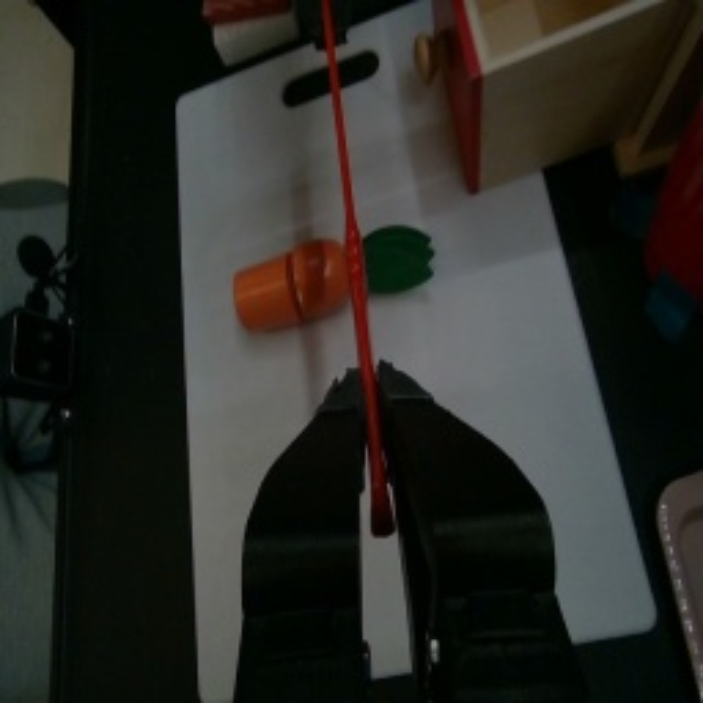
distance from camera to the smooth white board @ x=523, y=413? Roughly 27.5 centimetres.
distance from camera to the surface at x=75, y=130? Roughly 42.6 centimetres.
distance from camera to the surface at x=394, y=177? Roughly 33.4 centimetres.
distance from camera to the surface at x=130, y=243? Roughly 37.7 centimetres.
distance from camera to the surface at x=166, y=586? Roughly 29.8 centimetres.
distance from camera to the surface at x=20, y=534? Roughly 33.2 centimetres.
